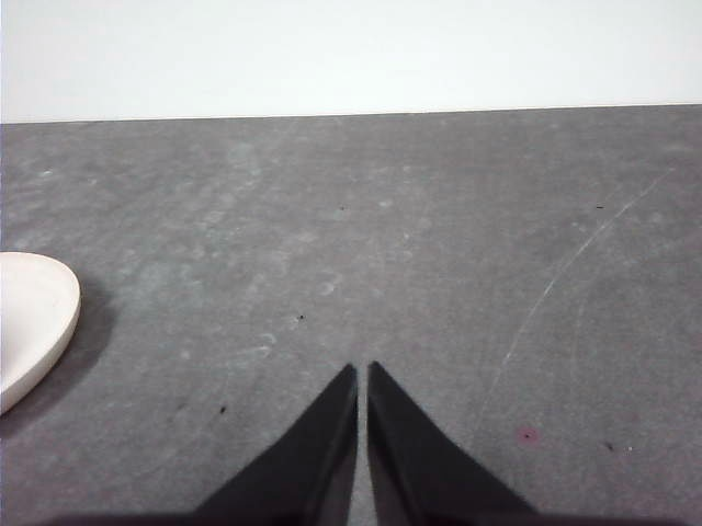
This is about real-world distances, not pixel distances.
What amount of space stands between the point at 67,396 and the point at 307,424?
257 mm

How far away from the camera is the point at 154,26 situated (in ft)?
2.21

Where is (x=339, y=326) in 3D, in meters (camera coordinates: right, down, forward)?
(-0.013, 0.042, 0.323)

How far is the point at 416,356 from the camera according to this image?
295 millimetres

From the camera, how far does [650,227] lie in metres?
0.40

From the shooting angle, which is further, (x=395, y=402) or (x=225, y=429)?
(x=225, y=429)

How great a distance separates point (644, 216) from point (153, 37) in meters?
0.64

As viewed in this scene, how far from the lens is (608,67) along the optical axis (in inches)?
25.32

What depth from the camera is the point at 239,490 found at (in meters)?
0.07

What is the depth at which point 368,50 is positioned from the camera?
661mm

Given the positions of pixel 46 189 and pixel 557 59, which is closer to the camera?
pixel 46 189

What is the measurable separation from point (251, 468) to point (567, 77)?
2.305 feet

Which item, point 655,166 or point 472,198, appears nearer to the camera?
point 472,198

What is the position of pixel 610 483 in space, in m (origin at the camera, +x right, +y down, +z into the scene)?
(0.112, 0.099, 0.221)

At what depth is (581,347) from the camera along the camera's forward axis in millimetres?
293

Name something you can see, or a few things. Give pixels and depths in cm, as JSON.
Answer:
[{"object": "white plate", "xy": [33, 318], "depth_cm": 32.6}]

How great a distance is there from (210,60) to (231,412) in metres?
0.57

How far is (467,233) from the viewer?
0.41 metres
